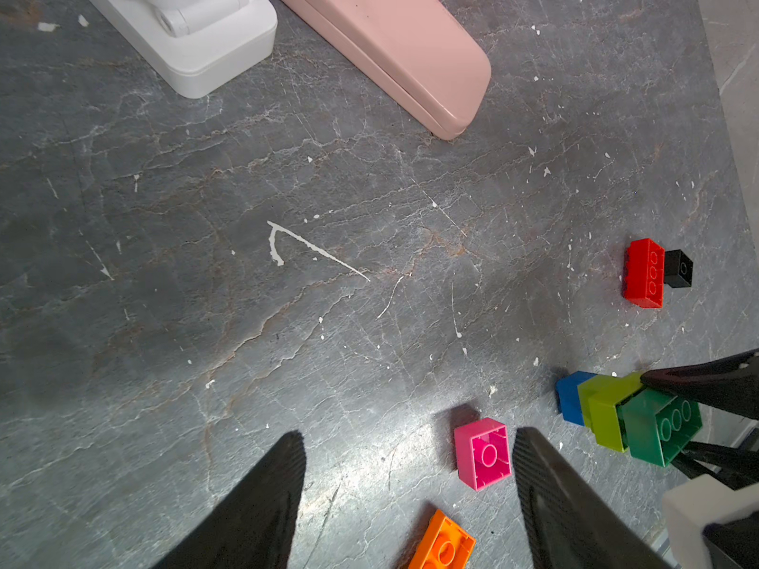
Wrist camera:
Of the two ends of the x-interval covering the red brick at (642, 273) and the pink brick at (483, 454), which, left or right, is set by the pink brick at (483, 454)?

Left.

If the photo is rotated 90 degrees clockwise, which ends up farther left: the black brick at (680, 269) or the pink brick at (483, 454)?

The pink brick.

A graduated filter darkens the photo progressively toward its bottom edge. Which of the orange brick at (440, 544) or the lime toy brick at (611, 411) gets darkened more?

The orange brick.

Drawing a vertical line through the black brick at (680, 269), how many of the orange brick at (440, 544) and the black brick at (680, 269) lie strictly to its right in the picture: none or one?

None.

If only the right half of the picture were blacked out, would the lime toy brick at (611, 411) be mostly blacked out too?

Yes.

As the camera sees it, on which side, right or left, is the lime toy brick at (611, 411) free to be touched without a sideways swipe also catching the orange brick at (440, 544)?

Right.

